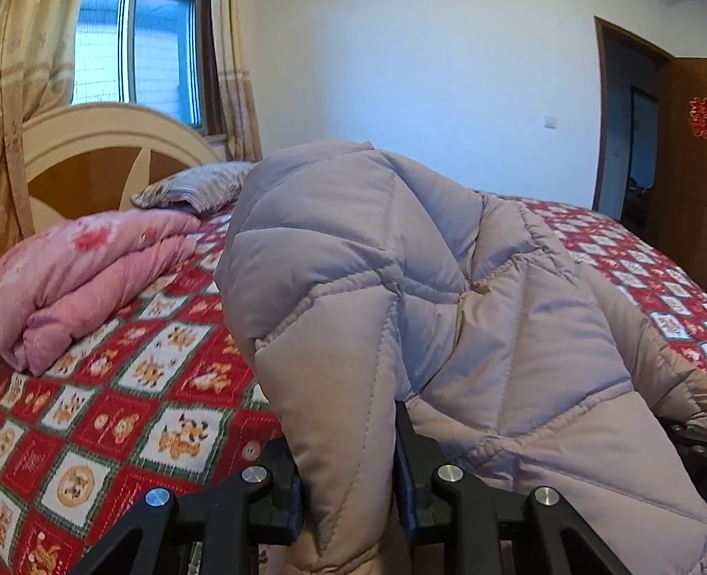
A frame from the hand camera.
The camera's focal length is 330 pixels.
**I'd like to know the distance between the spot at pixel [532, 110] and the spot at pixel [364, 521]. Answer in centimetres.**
Around 244.3 centimetres.

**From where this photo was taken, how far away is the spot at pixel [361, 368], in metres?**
Roughly 0.089 metres.

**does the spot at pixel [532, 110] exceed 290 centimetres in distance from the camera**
No.

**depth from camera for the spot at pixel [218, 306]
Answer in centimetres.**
Roughly 49.3 centimetres.

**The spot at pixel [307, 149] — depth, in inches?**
It's 5.8 inches away.

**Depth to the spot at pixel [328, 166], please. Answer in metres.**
It's 0.138 metres away.

